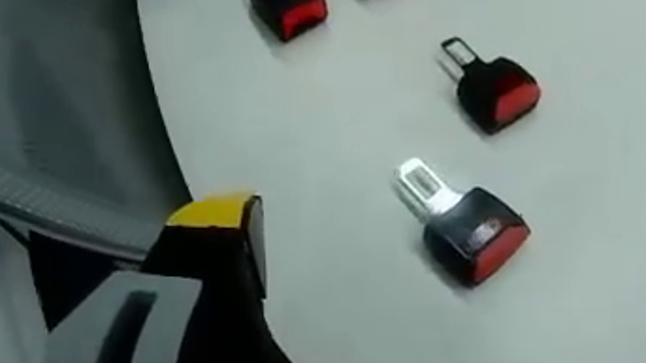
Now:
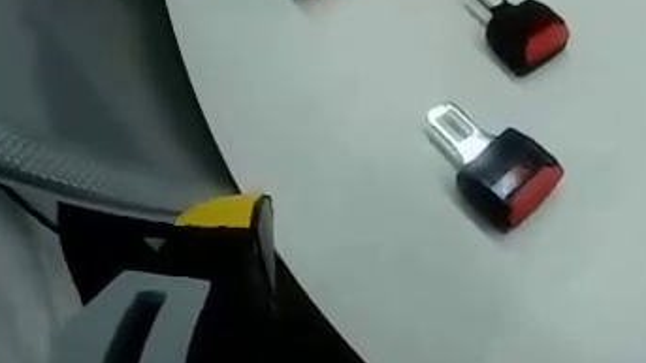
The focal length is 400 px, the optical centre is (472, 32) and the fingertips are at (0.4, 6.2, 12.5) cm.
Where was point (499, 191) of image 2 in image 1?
[465, 249]
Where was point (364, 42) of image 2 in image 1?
[336, 93]
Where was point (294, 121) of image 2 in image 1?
[265, 167]
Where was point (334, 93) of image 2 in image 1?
[305, 142]
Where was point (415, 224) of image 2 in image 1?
[382, 276]
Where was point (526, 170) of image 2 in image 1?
[492, 228]
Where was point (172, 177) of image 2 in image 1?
[141, 214]
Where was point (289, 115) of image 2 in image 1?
[260, 161]
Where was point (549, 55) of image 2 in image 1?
[518, 114]
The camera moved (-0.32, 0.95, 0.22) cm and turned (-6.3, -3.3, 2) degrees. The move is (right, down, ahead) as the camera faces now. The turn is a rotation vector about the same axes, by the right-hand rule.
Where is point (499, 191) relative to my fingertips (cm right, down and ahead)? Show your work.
Match in image 1: (465, 249)
Lens distortion: too large to triangulate
Depth: about 20.8 cm
Right of the camera: about 1.5 cm
Down from the camera: about 8.8 cm
From the fingertips = (right, down, depth) - fingertips = (1.5, 8.8, 20.8) - (0.4, 6.2, 12.5) = (1.1, 2.6, 8.3) cm
Between the fingers? no
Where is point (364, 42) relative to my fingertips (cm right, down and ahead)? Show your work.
Match in image 1: (336, 93)
Lens distortion: too large to triangulate
Depth: about 29.7 cm
Right of the camera: about -8.2 cm
Down from the camera: about 0.8 cm
From the fingertips = (right, down, depth) - fingertips = (-8.2, 0.8, 29.7) - (0.4, 6.2, 12.5) = (-8.6, -5.4, 17.2) cm
Between the fingers? no
